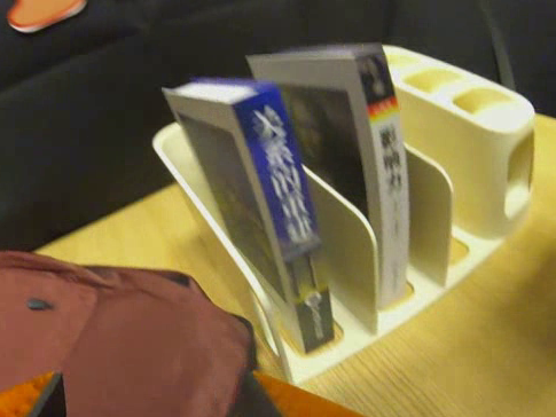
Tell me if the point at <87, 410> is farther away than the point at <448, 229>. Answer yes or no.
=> No.
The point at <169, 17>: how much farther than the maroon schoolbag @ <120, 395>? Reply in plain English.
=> The point at <169, 17> is 24.4 centimetres farther back.
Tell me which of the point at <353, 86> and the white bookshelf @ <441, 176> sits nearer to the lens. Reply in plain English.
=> The point at <353, 86> is nearer the lens.
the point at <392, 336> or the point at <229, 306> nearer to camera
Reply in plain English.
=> The closer one is the point at <392, 336>.
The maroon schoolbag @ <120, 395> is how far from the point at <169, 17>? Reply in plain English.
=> It comes to 58.2 centimetres.
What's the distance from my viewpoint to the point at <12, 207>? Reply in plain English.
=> Maybe 50.5 centimetres.
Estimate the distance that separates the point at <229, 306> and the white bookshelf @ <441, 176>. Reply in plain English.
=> Approximately 26.5 centimetres.
